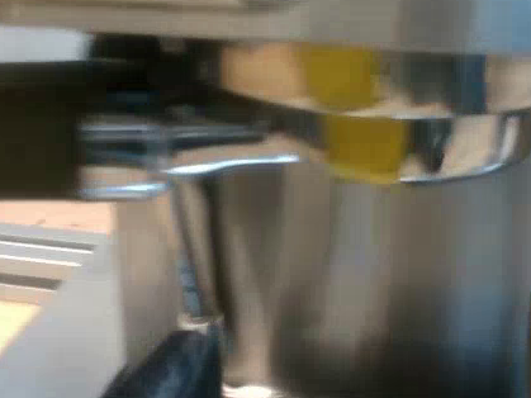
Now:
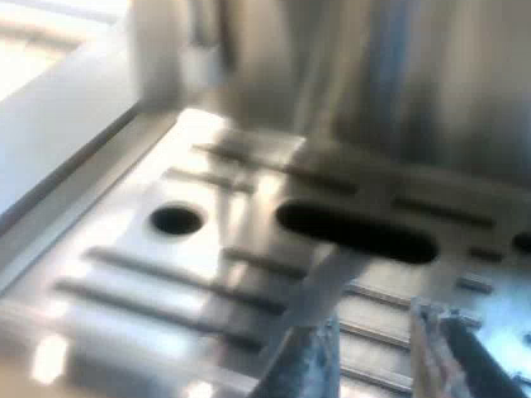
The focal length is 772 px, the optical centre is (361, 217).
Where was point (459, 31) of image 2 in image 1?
[473, 285]
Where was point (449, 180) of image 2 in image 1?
out of view
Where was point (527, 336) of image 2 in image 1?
out of view
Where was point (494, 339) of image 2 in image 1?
out of view
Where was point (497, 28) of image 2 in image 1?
[513, 280]
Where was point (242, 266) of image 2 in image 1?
out of view
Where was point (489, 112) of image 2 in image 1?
[511, 356]
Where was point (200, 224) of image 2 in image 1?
out of view
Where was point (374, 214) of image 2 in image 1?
out of view
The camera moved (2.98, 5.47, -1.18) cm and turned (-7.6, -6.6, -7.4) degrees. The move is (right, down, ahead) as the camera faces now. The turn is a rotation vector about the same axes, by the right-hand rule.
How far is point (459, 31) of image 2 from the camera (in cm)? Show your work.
Match in image 1: (473, 285)
Lens distortion: small
Without the rotation = (473, 285) rotated by (7.6, 6.6, 7.4) degrees = (562, 203)
Shift in y = 203 - 31 = 172 px
Pixels from centre = 203 - 217 = -14 px
Depth = (focal length · move down - pixels from centre · move ahead) / shift = (772 · 5.47 - (-14) · (-1.18)) / 172 = (4222.84 - 16.52) / 172 = 4206.32 / 172 = 24.5 cm
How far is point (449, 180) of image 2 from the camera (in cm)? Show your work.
Match in image 1: out of view, so can't triangulate
Depth ≈ 27.4 cm
